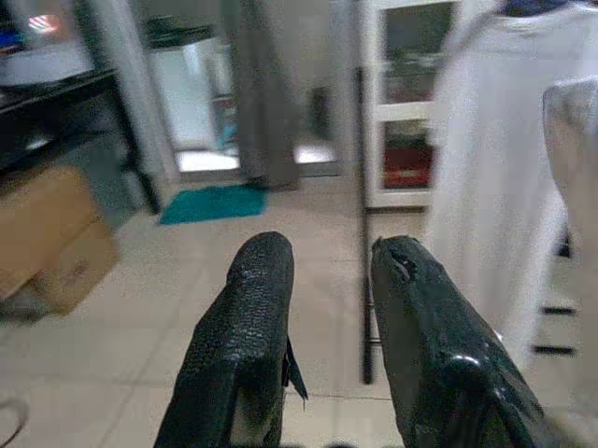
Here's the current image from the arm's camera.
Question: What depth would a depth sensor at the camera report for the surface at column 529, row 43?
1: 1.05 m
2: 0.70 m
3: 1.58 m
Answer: 2: 0.70 m

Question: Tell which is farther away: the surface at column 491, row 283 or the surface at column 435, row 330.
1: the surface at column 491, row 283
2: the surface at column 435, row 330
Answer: 1: the surface at column 491, row 283

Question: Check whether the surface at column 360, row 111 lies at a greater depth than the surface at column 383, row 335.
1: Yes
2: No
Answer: 1: Yes

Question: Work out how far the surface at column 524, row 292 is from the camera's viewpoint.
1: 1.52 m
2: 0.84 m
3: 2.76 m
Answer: 2: 0.84 m

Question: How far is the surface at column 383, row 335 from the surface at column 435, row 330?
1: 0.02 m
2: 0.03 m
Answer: 1: 0.02 m

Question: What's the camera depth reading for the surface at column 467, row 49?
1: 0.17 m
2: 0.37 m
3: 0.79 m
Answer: 3: 0.79 m

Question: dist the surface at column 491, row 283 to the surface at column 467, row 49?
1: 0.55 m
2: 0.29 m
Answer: 1: 0.55 m

